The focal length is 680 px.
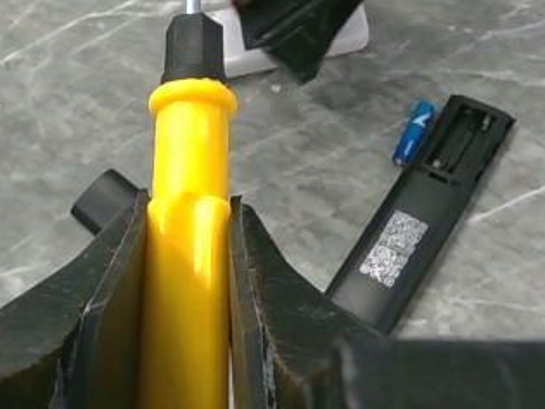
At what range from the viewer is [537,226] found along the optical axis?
37.6cm

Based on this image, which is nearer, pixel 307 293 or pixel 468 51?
pixel 307 293

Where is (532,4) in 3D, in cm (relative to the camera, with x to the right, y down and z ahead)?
(16.8, -13.0, 44.5)

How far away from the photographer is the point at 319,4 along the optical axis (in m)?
0.353

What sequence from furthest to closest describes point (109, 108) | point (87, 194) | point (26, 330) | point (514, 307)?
point (109, 108), point (87, 194), point (514, 307), point (26, 330)

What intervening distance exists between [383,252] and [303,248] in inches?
1.88

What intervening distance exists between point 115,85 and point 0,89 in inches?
3.73

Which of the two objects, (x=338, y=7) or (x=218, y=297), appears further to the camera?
(x=338, y=7)

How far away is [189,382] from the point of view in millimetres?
116

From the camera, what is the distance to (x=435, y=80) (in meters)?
0.430

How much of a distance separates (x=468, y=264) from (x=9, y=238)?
27.8cm

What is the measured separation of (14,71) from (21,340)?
47.1 centimetres

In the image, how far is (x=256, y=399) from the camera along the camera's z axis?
0.266ft

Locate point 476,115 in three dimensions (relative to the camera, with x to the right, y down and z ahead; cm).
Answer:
(11.8, -5.3, 40.4)

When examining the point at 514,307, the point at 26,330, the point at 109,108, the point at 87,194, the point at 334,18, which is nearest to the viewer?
the point at 26,330

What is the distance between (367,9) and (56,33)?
9.43 inches

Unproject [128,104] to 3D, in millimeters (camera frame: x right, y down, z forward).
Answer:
(-100, -69, 465)

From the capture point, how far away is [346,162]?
0.415 metres

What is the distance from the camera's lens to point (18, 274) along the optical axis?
41.7 cm

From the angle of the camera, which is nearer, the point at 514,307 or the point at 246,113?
the point at 514,307

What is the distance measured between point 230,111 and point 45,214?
321 mm

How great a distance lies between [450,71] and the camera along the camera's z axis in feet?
1.417

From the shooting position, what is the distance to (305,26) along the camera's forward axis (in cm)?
37.5
